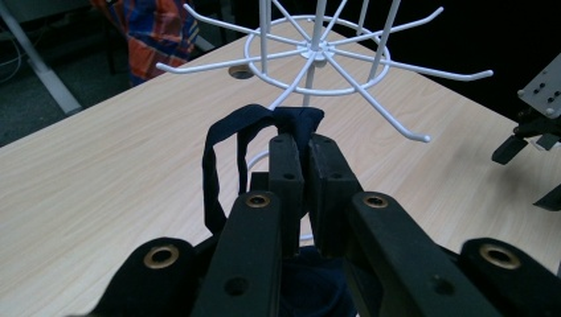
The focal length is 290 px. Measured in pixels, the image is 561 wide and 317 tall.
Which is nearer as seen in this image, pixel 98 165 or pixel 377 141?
pixel 98 165

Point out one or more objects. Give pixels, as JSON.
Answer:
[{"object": "dark navy cloth", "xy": [229, 126]}]

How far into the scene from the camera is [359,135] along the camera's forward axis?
440 mm

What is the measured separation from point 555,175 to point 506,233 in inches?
6.19

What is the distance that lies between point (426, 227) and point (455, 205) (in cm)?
6.1

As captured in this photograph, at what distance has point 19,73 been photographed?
1.332 m

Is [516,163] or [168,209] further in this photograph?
[516,163]

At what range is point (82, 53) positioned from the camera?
57.15 inches

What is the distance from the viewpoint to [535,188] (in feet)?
1.324

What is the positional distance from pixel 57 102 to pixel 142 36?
0.643m

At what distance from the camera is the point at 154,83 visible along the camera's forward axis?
1.572 feet

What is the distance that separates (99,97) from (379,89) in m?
1.247

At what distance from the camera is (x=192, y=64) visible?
52.1 cm

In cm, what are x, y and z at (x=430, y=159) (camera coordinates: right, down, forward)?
(22.1, 0.1, 42.2)

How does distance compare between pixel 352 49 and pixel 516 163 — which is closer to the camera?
pixel 516 163

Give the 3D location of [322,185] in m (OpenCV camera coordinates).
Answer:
(0.012, 0.008, 0.083)

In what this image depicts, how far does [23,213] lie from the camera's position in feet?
1.059

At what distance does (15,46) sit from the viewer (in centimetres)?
142.5
